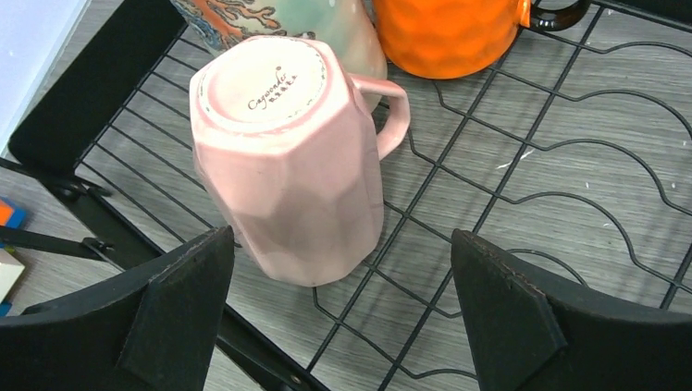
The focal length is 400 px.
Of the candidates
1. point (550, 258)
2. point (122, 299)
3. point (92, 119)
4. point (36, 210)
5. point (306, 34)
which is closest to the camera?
point (122, 299)

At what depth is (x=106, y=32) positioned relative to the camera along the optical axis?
27.9 cm

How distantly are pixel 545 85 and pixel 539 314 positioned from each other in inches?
8.60

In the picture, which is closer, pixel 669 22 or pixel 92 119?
pixel 669 22

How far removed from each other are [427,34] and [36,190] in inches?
13.57

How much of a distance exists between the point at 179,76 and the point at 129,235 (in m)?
0.13

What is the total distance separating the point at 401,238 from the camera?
24.9cm

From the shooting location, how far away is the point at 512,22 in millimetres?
223

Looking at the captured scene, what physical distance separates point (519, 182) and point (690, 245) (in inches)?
3.50

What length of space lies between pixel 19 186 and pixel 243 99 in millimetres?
322

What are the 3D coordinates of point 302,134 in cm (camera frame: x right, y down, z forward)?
(-1.5, -2.1, 13.6)

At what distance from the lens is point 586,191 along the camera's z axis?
0.23 meters

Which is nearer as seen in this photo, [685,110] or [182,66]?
[685,110]

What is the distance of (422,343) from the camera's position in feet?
0.74

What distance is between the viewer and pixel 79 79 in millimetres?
279

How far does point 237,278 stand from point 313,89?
0.555ft

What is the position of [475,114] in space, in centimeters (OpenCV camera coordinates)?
(8.5, -5.4, 26.3)

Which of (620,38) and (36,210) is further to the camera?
(36,210)

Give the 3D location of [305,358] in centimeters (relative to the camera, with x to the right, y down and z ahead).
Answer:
(-2.4, 9.8, 24.0)

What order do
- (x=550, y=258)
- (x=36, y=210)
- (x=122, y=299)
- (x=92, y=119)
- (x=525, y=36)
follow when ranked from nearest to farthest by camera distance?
(x=122, y=299)
(x=550, y=258)
(x=525, y=36)
(x=92, y=119)
(x=36, y=210)

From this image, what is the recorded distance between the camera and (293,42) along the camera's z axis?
0.15m

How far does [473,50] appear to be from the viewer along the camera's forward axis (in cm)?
22.3

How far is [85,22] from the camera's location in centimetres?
39.6
